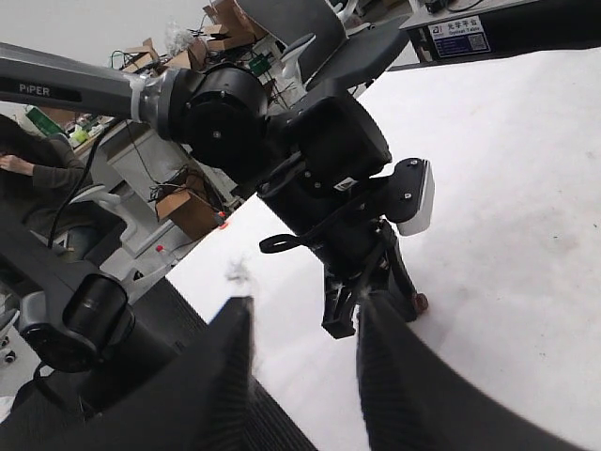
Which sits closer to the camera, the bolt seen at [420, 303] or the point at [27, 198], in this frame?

The bolt seen at [420, 303].

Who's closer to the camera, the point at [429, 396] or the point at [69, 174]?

The point at [429, 396].

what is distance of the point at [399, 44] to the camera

2.06 m.

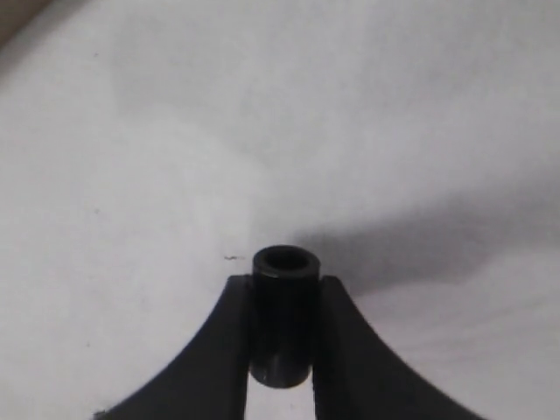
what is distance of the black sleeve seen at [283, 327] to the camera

0.11 m.

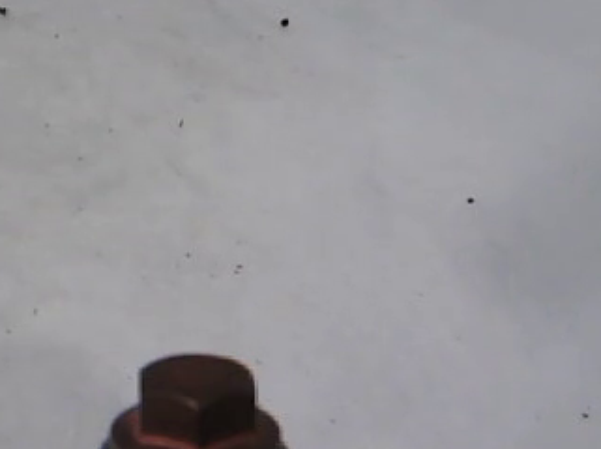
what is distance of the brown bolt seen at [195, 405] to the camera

0.10 m.

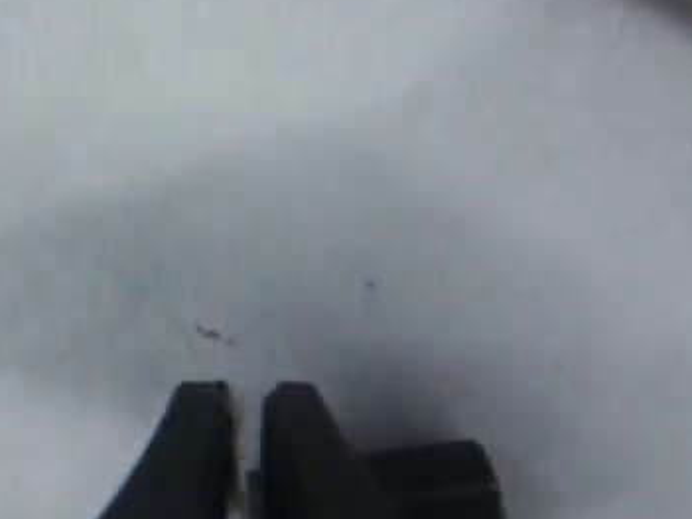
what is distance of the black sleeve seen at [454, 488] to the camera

0.13 m.

